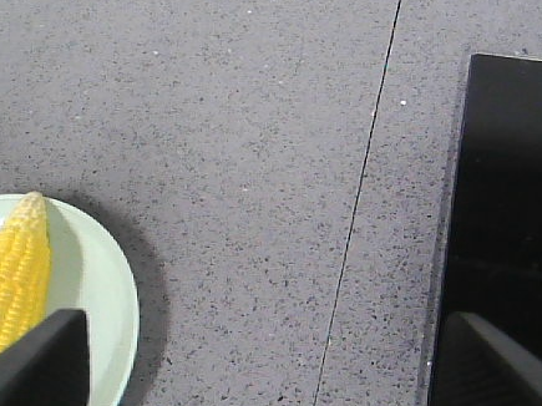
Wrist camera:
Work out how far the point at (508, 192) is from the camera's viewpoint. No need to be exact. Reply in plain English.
I'd estimate 16in.
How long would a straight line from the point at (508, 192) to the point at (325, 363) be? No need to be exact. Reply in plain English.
Somewhere around 6in.
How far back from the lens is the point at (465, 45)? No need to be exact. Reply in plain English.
Depth: 19in.
